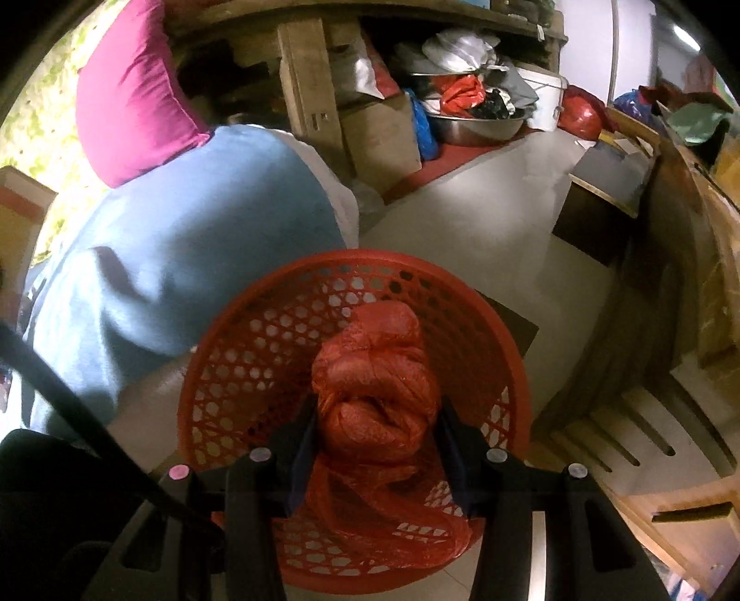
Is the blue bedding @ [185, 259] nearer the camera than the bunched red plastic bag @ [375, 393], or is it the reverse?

The bunched red plastic bag

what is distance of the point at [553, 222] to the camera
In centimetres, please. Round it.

69 cm

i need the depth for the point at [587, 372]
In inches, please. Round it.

12 in

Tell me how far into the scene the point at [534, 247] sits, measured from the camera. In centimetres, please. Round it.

65 cm

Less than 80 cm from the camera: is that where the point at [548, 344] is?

Yes

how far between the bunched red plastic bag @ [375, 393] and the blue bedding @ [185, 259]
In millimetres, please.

193 mm

